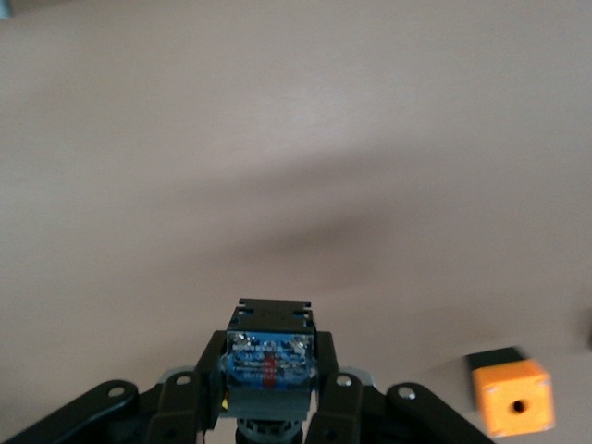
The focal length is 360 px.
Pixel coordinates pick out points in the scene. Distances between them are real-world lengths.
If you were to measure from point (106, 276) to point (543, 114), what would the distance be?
584 mm

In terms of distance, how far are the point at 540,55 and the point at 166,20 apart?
427 mm

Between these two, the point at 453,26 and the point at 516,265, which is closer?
the point at 453,26

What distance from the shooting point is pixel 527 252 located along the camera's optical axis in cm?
45.1

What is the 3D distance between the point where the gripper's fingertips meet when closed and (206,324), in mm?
357

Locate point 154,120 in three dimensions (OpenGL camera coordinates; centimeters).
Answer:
(-17.5, 12.5, -43.2)

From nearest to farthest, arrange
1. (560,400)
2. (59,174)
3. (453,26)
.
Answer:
(453,26) → (59,174) → (560,400)

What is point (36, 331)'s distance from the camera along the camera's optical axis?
19.85 inches

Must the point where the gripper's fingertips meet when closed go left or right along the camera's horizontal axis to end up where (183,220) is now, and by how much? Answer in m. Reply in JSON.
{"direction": "left", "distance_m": 0.136}

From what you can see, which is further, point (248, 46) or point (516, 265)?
point (516, 265)

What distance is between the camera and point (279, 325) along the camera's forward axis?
0.138m

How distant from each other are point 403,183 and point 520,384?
0.914 ft

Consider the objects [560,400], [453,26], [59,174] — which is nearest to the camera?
[453,26]

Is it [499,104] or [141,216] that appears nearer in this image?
[499,104]

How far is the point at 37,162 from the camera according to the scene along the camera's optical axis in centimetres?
44.9

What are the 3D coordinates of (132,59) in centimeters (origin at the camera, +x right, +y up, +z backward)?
(-19.5, 19.3, -41.7)

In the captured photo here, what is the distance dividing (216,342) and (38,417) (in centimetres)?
58.7

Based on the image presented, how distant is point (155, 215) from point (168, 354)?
0.201 m

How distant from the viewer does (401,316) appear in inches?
18.82

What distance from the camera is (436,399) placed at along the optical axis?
107 mm

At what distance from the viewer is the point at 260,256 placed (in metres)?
0.466

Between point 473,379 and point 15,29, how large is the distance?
28.69 inches

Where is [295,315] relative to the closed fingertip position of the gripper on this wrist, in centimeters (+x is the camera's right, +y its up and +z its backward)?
(1.0, 2.2, 1.7)

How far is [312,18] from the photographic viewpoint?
15.75 inches

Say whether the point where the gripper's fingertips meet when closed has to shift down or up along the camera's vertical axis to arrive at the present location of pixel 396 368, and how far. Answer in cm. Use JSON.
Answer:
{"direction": "down", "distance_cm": 14.2}

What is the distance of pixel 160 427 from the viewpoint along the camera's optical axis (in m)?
0.089

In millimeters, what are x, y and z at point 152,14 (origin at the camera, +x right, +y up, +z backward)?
(-167, 239, -405)
